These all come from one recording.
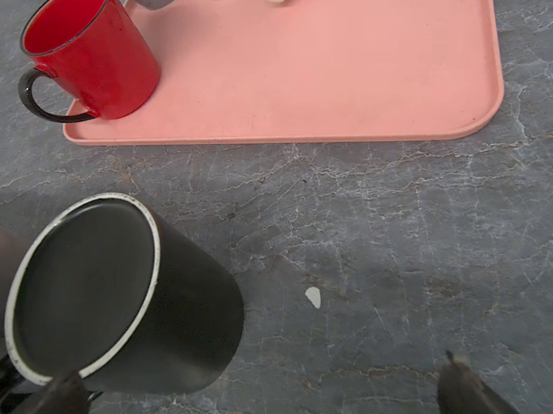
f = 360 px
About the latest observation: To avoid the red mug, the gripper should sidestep right.
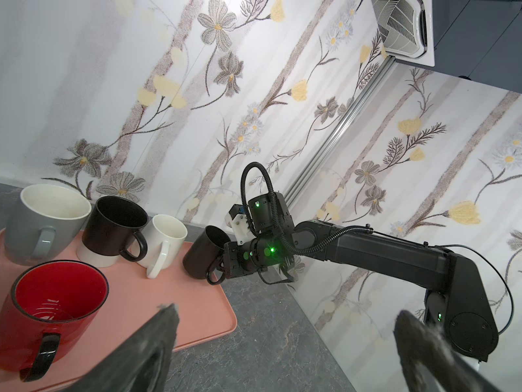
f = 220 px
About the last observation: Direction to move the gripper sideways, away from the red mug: right.
